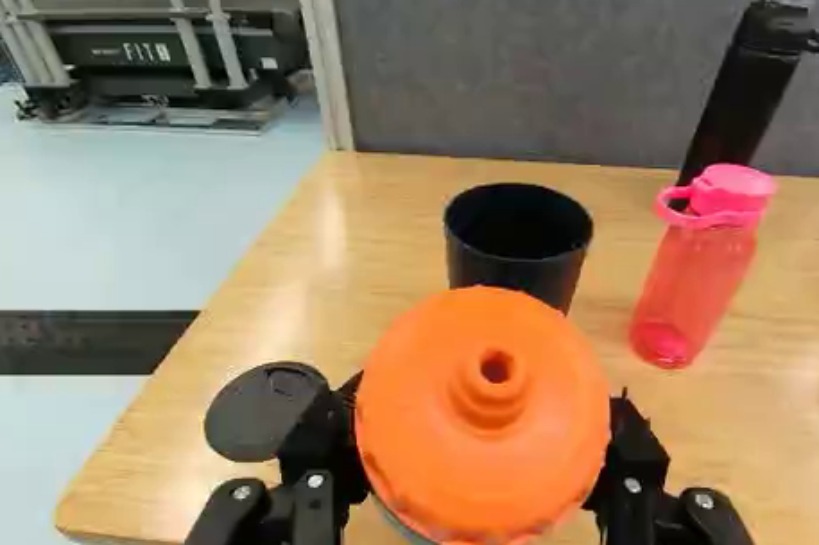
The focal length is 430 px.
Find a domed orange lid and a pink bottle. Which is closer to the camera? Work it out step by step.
Domed orange lid: pixel (482, 395), depth ≈ 10.2 cm
Pink bottle: pixel (705, 251), depth ≈ 30.8 cm
Depths: 10.2 < 30.8
Answer: domed orange lid
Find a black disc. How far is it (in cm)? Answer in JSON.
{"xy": [264, 404], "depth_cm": 34.2}
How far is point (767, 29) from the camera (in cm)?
43.3
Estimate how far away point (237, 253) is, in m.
1.653
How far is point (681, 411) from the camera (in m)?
0.355
